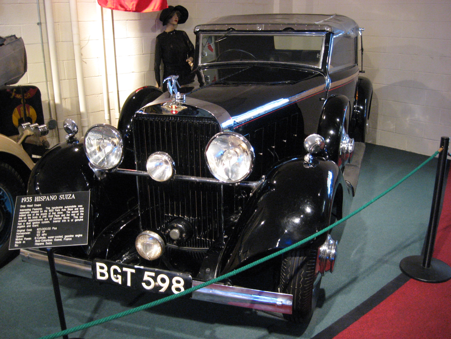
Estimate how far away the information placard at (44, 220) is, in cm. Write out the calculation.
Edge pixels: (13, 222), (88, 217)
Real size ≈ 34.7 cm
Size in pixels = √((88 − 13)² + (222 − 217)²) = 75 px
Focal length ≈ 410 px
Distance = focal length × real size / size in pixels = 410 × 34.7 / 75 = 189.7 cm
